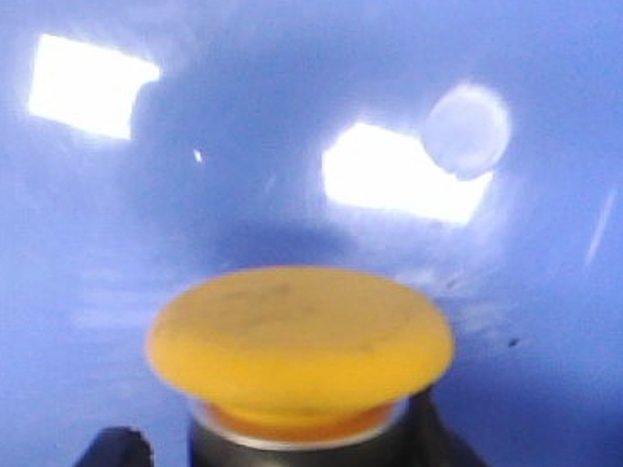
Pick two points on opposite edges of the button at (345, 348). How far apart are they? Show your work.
Real size ≈ 4.0 cm
Opposite edges: (148, 348), (454, 348)
Size in the image = 454 - 148 = 306 px
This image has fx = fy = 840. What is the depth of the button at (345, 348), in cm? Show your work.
Depth = focal length * real size / size in the image = 840 * 4.0 / 306 = 11.0 cm
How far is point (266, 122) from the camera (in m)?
0.144
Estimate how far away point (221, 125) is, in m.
0.145
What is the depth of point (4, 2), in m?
0.139
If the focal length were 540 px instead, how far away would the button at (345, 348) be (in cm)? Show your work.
Depth = focal length * real size / size in the image = 540 * 4.0 / 306 = 7.1 cm
